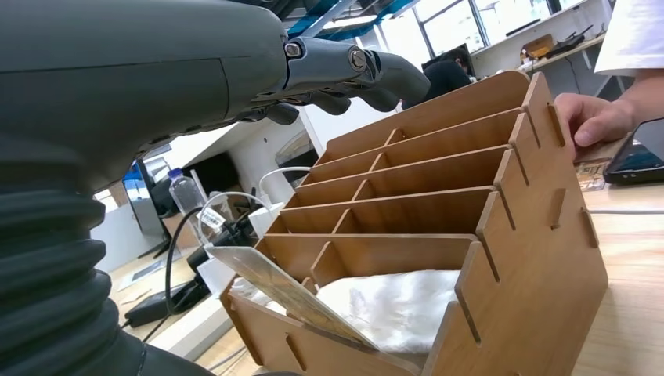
Input: What's the straight distance from the spot at pixel column 373, row 186 over to the spot at pixel column 474, row 126 (millimeters)? A rough figure will do.
Output: 65
Input: Depth to the spot at pixel column 333, row 254, please. Report lengths in millimeters. A rough figure will do.
Output: 180
Input: Depth reading at the spot at pixel column 474, row 126 (millimeters)? A rough figure will do.
Output: 163
